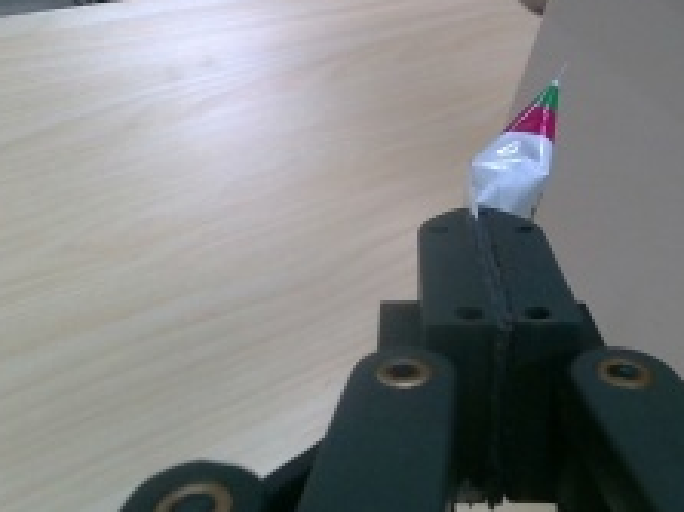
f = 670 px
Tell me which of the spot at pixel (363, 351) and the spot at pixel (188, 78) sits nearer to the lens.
spot at pixel (363, 351)
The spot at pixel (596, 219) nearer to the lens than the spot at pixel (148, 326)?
yes
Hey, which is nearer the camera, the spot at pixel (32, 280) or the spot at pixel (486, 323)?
spot at pixel (486, 323)
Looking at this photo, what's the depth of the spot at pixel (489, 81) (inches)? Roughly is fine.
16
